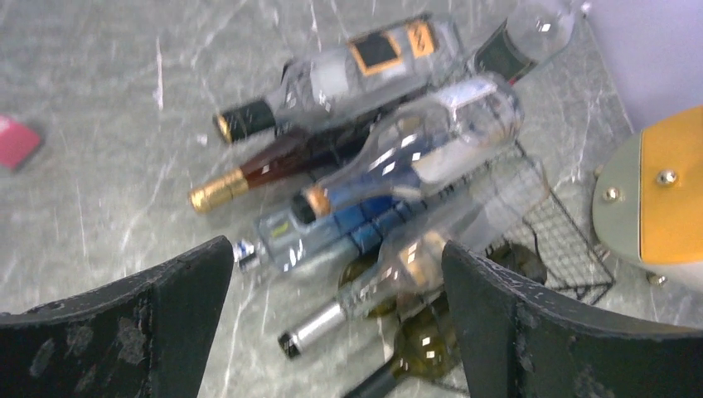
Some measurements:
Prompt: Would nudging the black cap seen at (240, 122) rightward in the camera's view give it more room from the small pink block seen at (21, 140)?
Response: Yes.

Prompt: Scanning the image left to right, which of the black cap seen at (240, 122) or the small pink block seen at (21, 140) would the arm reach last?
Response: The black cap.

